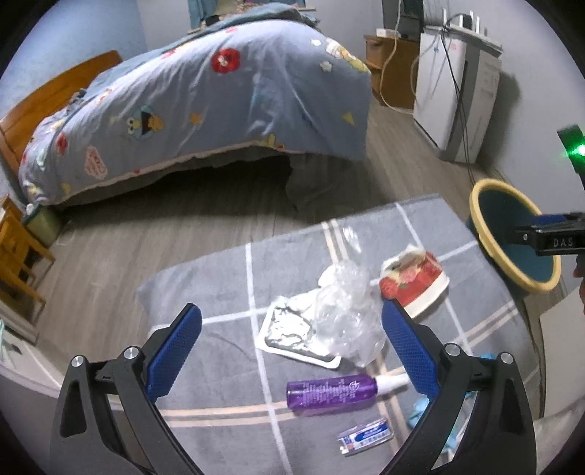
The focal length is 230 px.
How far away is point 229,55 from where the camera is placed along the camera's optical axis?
388 mm

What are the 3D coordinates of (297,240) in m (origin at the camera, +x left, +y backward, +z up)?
(-0.007, -0.320, 0.002)

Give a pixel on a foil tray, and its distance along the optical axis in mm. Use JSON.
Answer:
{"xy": [293, 329], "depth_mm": 236}

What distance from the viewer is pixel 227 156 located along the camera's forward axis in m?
0.611

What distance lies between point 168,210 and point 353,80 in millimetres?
743

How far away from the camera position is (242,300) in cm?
27.3

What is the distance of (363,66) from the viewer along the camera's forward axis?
39.3cm

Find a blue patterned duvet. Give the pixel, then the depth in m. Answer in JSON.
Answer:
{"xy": [201, 102], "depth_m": 0.466}

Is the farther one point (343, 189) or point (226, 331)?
point (343, 189)

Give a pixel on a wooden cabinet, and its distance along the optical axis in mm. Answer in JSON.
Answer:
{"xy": [391, 69], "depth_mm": 976}

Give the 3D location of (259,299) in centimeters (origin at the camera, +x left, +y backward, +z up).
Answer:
(4.2, -27.3, -7.3)

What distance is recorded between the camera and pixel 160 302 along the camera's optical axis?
0.902 ft

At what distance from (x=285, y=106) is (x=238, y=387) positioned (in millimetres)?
529

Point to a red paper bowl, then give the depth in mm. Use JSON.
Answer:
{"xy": [413, 281], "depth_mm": 240}

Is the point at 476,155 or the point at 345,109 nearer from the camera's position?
the point at 345,109

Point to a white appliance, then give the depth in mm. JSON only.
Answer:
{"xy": [437, 88], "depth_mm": 656}

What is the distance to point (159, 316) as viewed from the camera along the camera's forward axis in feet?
0.857

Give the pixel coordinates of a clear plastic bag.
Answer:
[344,311]

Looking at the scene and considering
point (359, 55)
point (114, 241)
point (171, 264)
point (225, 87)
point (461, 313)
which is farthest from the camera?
point (359, 55)

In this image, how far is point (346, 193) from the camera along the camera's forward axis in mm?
701

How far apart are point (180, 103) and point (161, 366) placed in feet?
2.069

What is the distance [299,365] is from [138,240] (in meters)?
0.736

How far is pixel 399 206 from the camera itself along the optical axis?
0.338 meters
